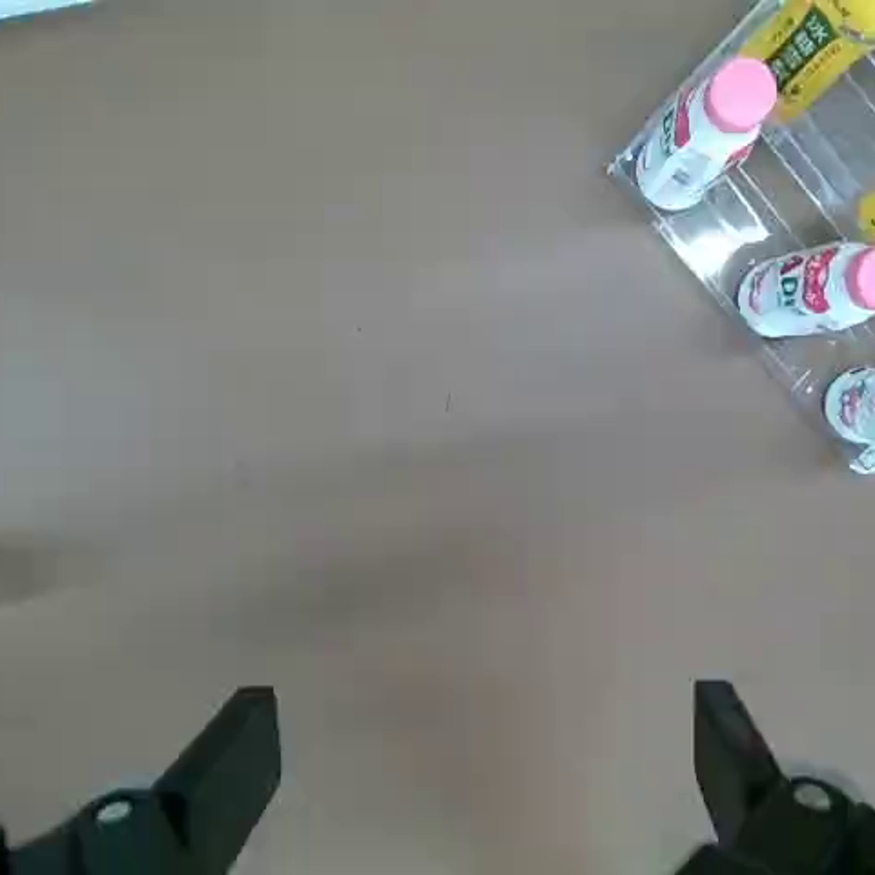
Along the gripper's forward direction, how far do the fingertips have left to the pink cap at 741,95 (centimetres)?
Around 27.7 centimetres to go.
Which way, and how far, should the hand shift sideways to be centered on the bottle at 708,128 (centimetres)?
Maybe 11.5 centimetres to the right.
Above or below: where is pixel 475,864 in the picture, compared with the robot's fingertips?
In the picture, pixel 475,864 is below the robot's fingertips.
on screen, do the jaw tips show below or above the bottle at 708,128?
The jaw tips appear below the bottle at 708,128 in the picture.
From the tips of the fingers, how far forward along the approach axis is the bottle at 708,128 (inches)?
Estimated 11.7 inches.
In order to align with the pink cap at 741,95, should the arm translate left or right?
From what I can see, right.
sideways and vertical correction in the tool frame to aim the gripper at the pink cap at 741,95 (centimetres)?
The gripper should go 12.9 centimetres to the right and 22.3 centimetres up.
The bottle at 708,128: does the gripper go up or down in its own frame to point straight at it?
In gripper coordinates, pointing straight at the bottle at 708,128 requires the gripper to move up.
